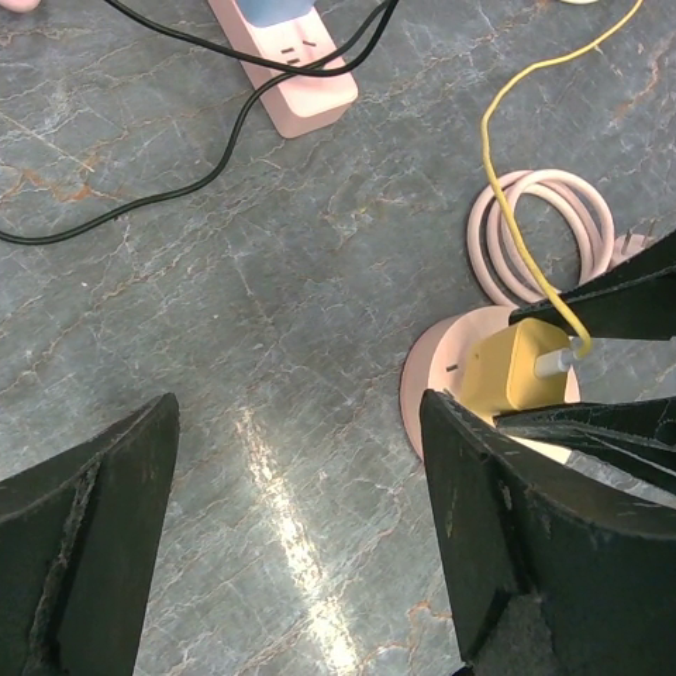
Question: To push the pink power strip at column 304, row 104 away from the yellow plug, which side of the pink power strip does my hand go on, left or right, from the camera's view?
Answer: right

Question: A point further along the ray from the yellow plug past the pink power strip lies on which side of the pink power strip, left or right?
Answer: left

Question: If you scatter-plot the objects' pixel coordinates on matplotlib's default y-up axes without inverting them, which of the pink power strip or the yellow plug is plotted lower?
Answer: the pink power strip

